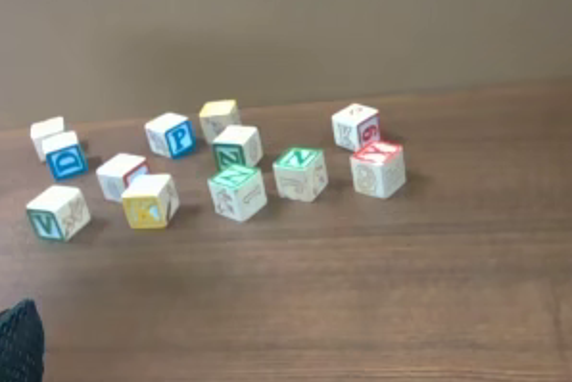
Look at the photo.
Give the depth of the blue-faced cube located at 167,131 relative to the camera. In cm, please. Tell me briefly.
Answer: Roughly 56.5 centimeters from the viewpoint.
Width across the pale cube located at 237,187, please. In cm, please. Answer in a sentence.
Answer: I'd say 3.8 centimeters.
